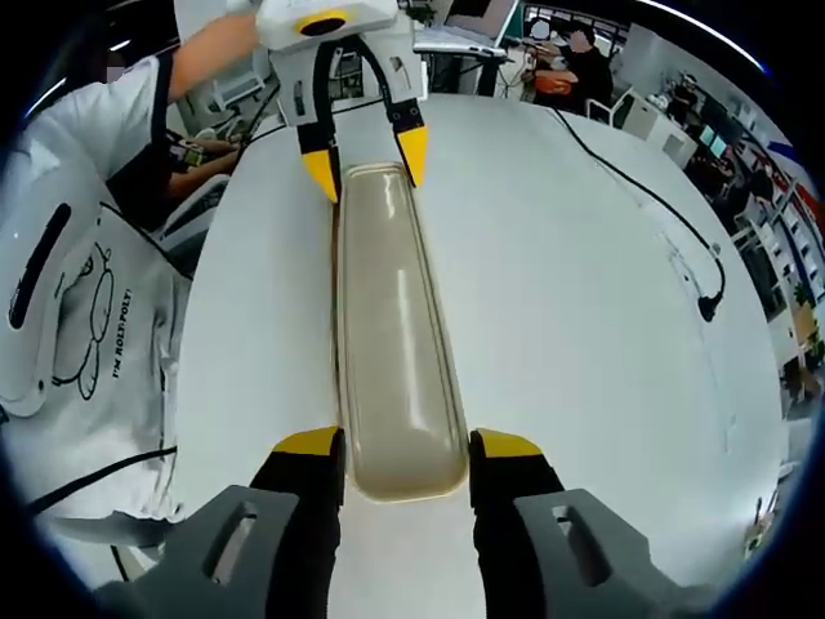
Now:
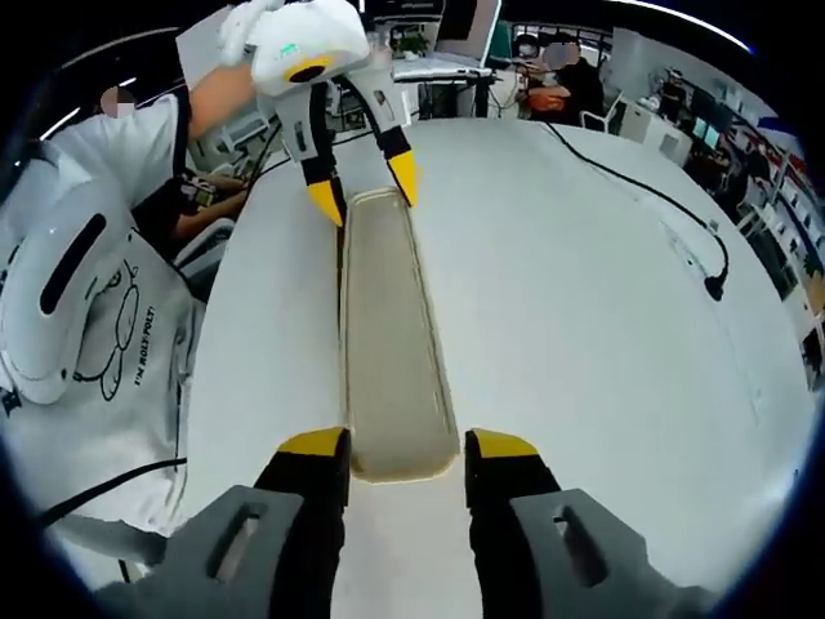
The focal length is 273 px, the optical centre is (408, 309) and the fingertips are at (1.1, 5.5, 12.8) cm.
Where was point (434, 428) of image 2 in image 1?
[440, 440]
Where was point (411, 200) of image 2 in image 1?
[417, 180]
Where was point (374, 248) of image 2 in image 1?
[372, 226]
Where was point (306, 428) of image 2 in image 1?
[301, 428]
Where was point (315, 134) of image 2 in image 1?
[316, 97]
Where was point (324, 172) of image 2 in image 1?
[322, 140]
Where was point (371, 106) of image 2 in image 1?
[386, 73]
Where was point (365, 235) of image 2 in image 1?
[362, 211]
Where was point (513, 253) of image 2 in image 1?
[517, 251]
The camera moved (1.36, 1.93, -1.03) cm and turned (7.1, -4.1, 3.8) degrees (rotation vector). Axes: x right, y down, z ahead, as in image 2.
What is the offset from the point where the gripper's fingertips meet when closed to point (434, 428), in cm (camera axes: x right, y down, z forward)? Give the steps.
Same point in image 1: (440, 440)
Lens distortion: too large to triangulate
Depth by eye ≈ 11.8 cm
Right of the camera ≈ 1.2 cm
Down from the camera ≈ 5.6 cm
From the fingertips = (right, down, depth) - fingertips = (1.2, 5.6, 11.8) - (1.1, 5.5, 12.8) = (0.1, 0.1, -1.0) cm
Is that point where the fingertips would close? yes
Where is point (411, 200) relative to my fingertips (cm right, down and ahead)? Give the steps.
Same point in image 1: (417, 180)
Lens distortion: small
Corrected for the turn = (417, 180) rotated by (-7.1, 4.1, -3.8) degrees = (429, 218)
Disparity in x = 429 - 411 = 18 px
Pixels from centre = 429 - 408 = 21 px
Depth = (focal length · move right - pixels from centre · move ahead) / disparity = (273 · 1.36 - 21 · (-1.03)) / 18 = (371.28 - (-21.63)) / 18 = 392.91 / 18 = 21.8 cm
Right of the camera ≈ 0.3 cm
Down from the camera ≈ -9.2 cm
From the fingertips = (right, down, depth) - fingertips = (0.3, -9.2, 21.8) - (1.1, 5.5, 12.8) = (-0.8, -14.7, 9.0) cm
Is that point where the fingertips would close? no
